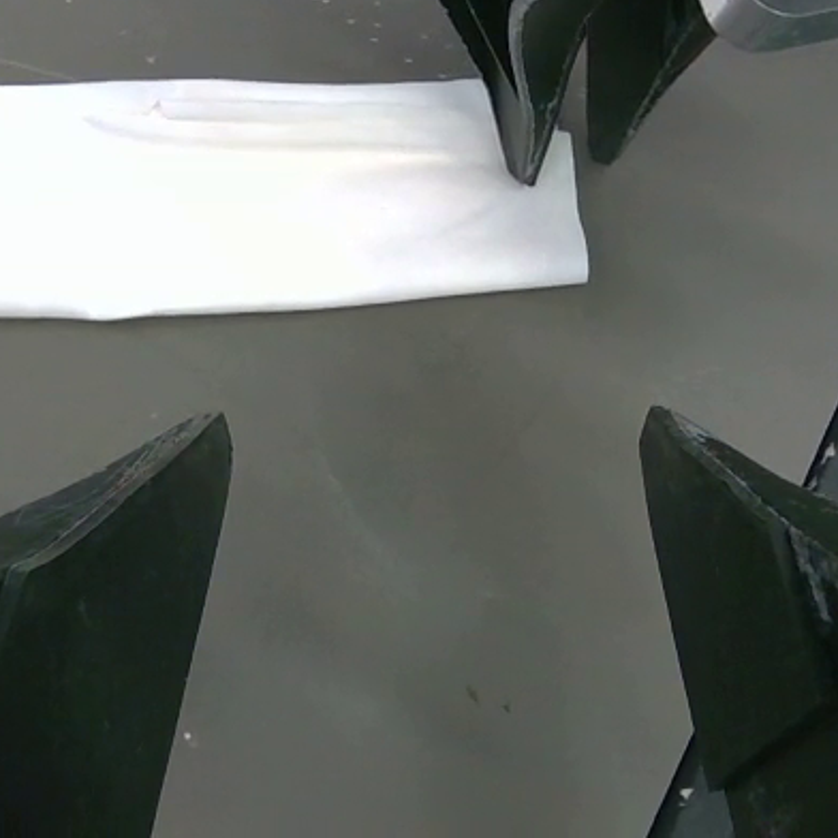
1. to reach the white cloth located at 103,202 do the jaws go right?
No.
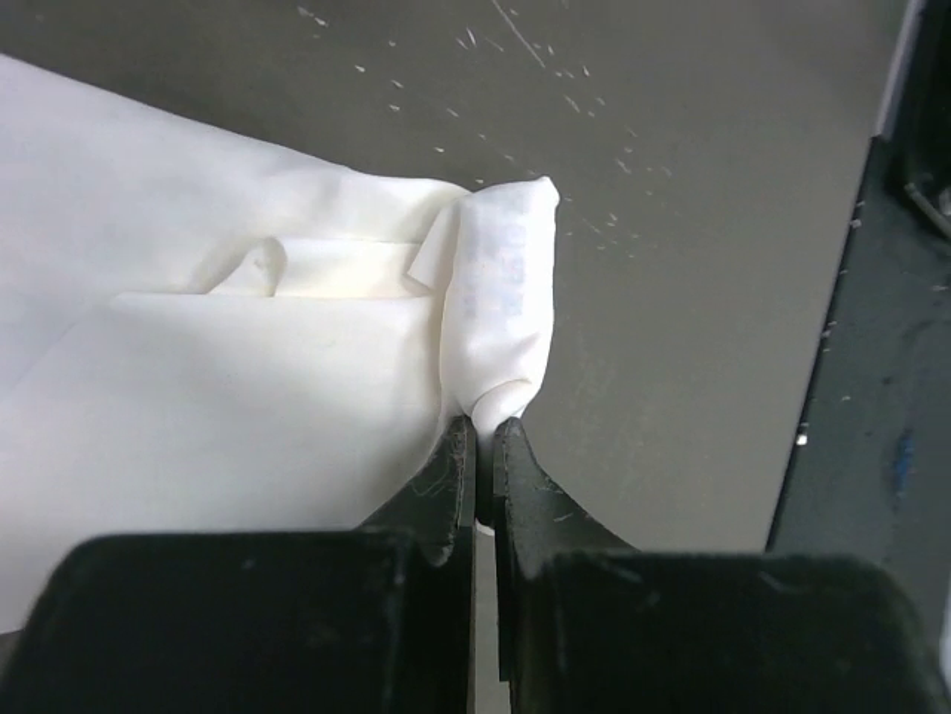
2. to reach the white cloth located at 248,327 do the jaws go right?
No.
